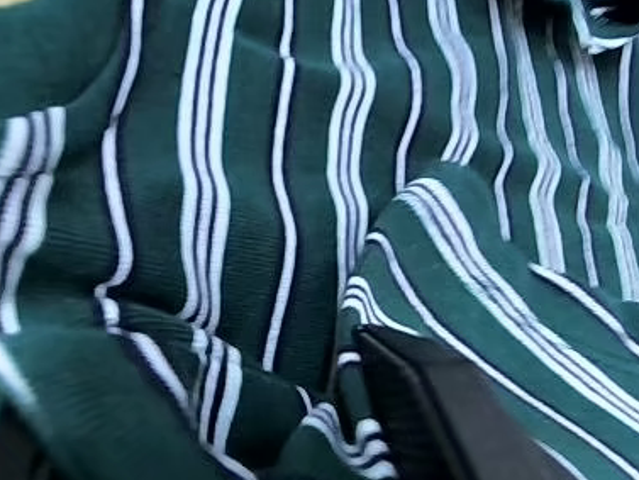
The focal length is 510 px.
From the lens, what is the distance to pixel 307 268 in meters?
0.112

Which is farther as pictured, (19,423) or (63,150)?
(63,150)

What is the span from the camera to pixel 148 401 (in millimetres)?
63

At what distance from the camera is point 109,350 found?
6.6 cm

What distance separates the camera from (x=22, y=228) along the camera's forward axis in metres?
0.076

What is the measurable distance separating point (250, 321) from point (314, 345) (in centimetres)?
1.6

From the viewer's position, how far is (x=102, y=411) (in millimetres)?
59

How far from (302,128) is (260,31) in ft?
0.084

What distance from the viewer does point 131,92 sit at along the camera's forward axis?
101mm

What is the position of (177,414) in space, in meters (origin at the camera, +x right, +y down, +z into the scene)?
(-0.019, 0.023, 0.066)

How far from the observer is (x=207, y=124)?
0.356 feet

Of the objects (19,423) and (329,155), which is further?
(329,155)

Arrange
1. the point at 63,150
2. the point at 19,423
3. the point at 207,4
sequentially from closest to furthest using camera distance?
the point at 19,423
the point at 63,150
the point at 207,4

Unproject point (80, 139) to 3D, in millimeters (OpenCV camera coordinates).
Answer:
(-42, -18, 89)

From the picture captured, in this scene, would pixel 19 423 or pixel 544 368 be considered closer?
pixel 19 423

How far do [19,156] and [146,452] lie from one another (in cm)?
5.1

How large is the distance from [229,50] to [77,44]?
35 mm

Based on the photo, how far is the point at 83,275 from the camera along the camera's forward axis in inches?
3.18

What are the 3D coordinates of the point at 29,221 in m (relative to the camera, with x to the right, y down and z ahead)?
(-0.045, -0.003, 0.077)

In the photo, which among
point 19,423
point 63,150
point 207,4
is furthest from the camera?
point 207,4

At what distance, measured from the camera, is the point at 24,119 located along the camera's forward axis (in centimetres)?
8.2

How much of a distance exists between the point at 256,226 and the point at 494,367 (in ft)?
0.208

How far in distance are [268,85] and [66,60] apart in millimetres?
45
